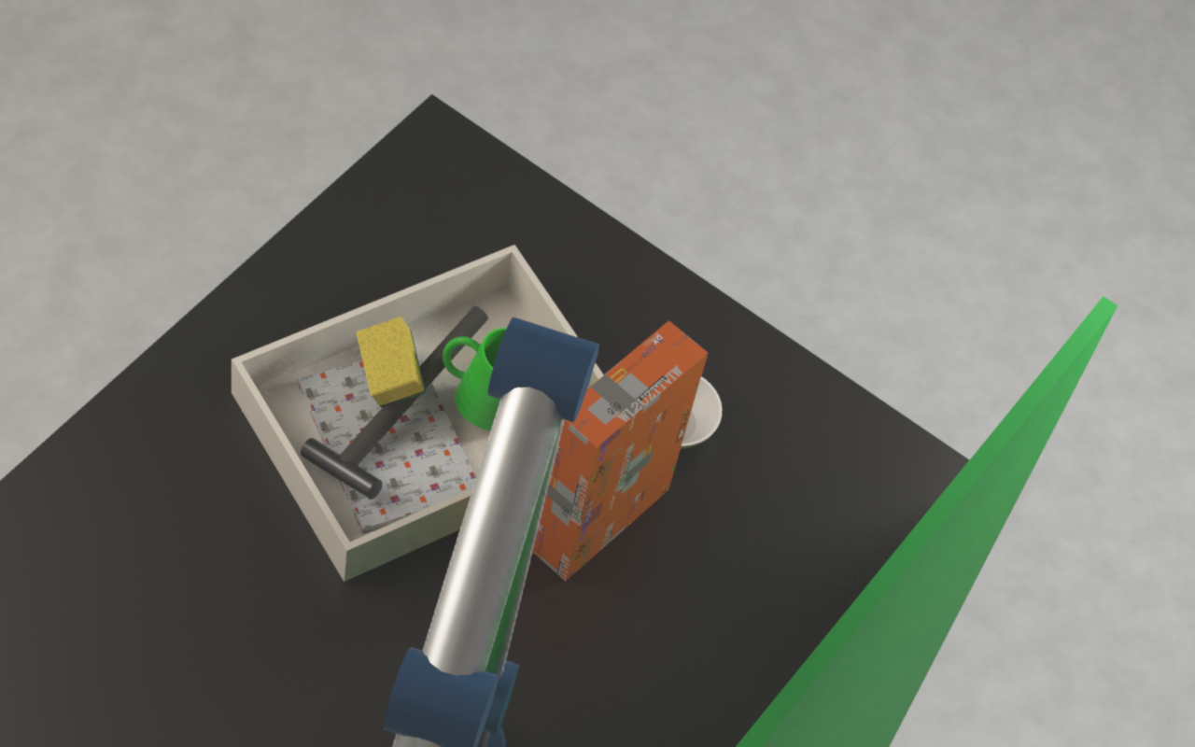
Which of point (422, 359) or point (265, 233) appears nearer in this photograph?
point (422, 359)

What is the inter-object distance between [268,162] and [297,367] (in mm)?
1279

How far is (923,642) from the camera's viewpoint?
3261 mm

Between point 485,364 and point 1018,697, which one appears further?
point 1018,697

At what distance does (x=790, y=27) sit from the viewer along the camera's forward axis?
15.251 feet

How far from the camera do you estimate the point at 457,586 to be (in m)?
2.28

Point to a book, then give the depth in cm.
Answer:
[400, 458], 304.7 cm

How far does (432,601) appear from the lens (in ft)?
9.72

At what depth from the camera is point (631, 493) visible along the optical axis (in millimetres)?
2971

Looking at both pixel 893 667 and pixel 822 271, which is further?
pixel 822 271

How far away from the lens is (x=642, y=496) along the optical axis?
9.898 feet

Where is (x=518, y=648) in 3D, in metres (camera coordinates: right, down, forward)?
(-0.094, 0.326, 2.941)

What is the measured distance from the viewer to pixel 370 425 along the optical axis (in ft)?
9.94

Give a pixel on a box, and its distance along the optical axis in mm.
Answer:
[619,449], 2815 mm

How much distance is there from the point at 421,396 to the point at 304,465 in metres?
0.17

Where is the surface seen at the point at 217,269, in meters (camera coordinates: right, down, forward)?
(-0.642, -0.176, 4.182)

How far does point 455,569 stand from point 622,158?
221.8 centimetres

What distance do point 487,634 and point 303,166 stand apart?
2.17 meters

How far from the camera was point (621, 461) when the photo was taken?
2.85 metres
